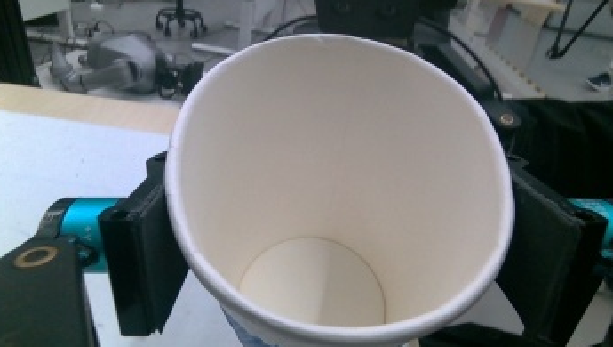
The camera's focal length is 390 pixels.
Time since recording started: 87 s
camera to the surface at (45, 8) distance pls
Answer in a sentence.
The surface at (45, 8) lies at roughly 203.1 cm from the camera.
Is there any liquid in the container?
No, it's empty.
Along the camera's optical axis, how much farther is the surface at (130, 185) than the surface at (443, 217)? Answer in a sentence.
Behind the surface at (443, 217), at a greater camera distance, sits the surface at (130, 185), by 30.1 cm.
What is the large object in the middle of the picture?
It is a paper cup, seen from above.
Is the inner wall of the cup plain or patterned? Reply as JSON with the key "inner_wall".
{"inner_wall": "plain"}
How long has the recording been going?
The recording has been going for 87 seconds.
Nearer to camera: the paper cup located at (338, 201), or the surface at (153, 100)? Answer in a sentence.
Depth-wise, of the paper cup located at (338, 201) and the surface at (153, 100), the nearer is the paper cup located at (338, 201).
